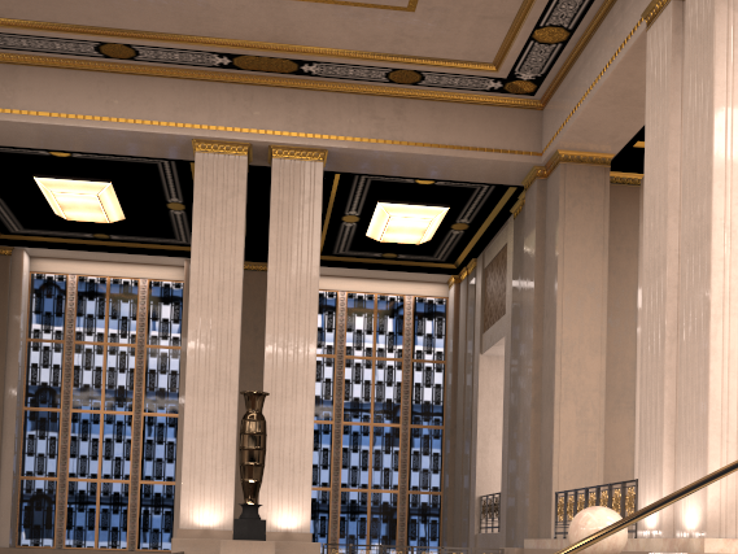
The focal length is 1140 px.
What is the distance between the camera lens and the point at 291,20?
48.5ft

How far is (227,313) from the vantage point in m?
15.7

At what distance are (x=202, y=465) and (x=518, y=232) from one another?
6331 mm

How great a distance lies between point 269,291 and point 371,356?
25.2 ft

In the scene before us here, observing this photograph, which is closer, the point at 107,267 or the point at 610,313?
the point at 610,313

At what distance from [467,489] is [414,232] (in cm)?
484

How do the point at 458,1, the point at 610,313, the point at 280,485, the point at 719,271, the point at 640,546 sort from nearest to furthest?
the point at 719,271 < the point at 640,546 < the point at 458,1 < the point at 280,485 < the point at 610,313

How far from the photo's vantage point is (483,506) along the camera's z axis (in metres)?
20.0

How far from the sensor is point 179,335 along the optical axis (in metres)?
22.9

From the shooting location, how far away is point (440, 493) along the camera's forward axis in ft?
74.5

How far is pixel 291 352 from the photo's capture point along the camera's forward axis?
1563cm

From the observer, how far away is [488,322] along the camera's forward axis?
20.5 m

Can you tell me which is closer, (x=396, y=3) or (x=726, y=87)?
(x=726, y=87)

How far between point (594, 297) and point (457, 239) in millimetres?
5801

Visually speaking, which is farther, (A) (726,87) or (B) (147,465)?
(B) (147,465)

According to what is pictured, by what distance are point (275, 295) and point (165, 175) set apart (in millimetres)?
3530

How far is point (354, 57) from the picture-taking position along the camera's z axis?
15564mm

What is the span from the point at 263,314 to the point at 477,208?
5.42 meters

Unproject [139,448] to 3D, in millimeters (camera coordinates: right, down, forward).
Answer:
(-4492, 3327, 22310)

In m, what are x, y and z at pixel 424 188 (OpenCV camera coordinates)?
(0.87, -1.34, 18.27)

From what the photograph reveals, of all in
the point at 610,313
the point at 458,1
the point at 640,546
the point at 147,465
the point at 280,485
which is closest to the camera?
the point at 640,546

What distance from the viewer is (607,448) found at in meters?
15.8

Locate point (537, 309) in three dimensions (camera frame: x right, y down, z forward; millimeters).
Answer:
(2363, 451, 16118)
